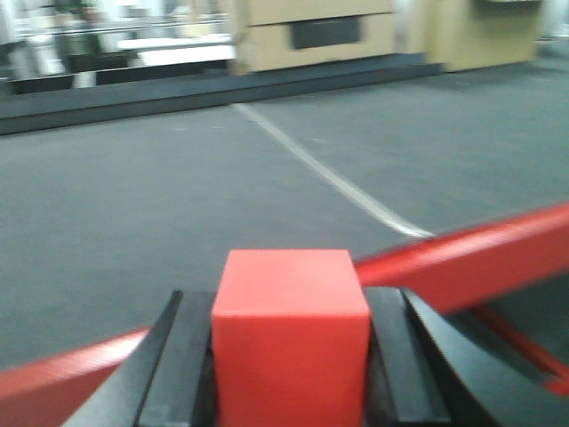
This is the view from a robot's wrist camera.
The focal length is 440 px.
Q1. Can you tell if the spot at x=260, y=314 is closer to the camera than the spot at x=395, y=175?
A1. Yes

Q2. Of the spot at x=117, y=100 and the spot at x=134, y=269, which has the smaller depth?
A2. The spot at x=134, y=269

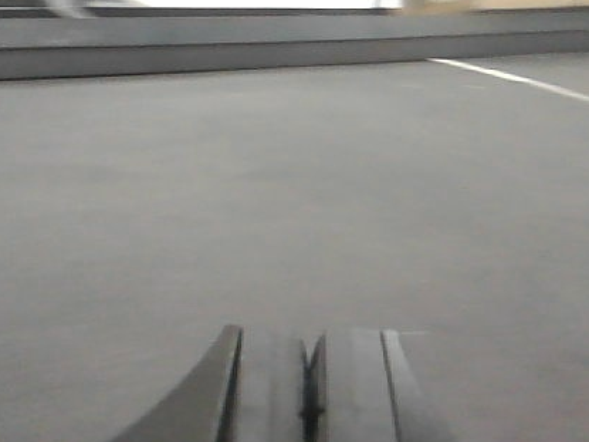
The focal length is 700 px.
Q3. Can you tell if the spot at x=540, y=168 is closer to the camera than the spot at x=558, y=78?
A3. Yes

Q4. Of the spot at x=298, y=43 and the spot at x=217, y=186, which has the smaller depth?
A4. The spot at x=217, y=186

